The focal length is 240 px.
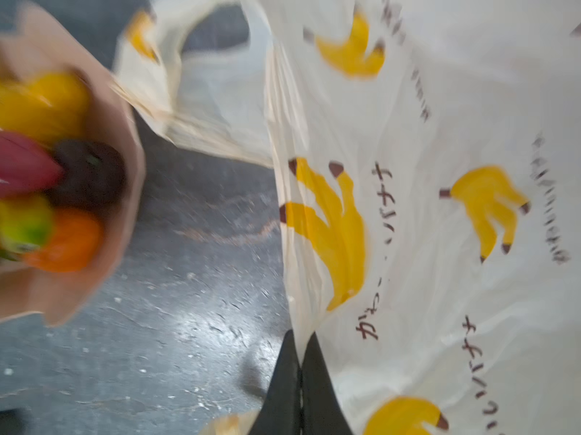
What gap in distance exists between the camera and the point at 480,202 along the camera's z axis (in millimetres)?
203

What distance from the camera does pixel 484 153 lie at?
0.668ft

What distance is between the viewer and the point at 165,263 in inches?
10.49

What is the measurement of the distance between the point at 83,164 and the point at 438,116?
31.1 centimetres

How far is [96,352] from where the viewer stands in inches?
11.25

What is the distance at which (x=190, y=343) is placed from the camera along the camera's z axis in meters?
0.27

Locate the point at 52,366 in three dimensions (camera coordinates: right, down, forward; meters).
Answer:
(-0.270, 0.158, 0.296)

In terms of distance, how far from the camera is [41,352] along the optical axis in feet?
0.98

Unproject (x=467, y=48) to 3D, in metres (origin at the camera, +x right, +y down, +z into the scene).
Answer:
(0.156, -0.140, 0.201)

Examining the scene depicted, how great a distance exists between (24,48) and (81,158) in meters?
0.11

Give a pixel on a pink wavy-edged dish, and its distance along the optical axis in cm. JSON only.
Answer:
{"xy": [117, 210], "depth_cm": 25.1}

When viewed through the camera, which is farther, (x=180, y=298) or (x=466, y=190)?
(x=180, y=298)

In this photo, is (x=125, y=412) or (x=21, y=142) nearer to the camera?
(x=21, y=142)

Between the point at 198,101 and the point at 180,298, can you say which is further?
the point at 180,298

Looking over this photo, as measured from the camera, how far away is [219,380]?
263 mm

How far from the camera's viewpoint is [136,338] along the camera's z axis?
277mm

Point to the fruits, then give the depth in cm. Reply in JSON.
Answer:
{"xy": [34, 169], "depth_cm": 18.0}

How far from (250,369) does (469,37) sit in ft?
1.17
